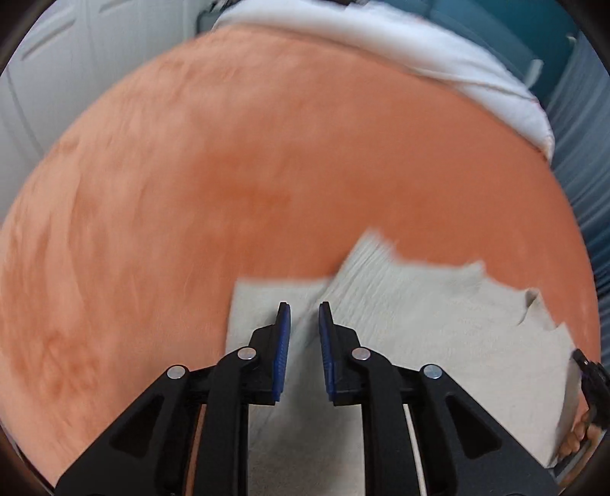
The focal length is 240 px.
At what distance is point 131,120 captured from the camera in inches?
8.02

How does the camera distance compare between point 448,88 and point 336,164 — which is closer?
point 336,164

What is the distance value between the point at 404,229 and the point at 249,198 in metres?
0.137

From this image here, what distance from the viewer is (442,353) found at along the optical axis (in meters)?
0.150

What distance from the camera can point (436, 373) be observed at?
0.210ft

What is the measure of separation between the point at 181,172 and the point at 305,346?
17.6 cm

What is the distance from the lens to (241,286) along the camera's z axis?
0.148 metres

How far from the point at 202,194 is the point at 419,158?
257 millimetres

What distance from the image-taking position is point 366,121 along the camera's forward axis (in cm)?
27.4

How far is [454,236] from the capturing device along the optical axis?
0.209m

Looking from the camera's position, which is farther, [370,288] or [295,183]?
[295,183]

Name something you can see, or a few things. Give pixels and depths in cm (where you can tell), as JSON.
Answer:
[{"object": "small beige ribbed-knit garment", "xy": [400, 324], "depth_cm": 15.5}, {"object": "orange plush bedspread", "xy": [267, 172], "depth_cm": 19.8}, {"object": "white bedding", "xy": [439, 53]}]

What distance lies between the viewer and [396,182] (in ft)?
0.735

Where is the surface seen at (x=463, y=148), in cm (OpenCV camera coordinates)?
(28.4, -18.2, 32.0)

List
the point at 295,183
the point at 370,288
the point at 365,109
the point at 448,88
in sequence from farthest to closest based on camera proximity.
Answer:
1. the point at 448,88
2. the point at 365,109
3. the point at 295,183
4. the point at 370,288

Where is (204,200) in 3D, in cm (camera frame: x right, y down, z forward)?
(-8.1, -4.0, 17.3)

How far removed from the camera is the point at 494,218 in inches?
9.71

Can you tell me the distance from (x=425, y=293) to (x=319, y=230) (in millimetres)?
101
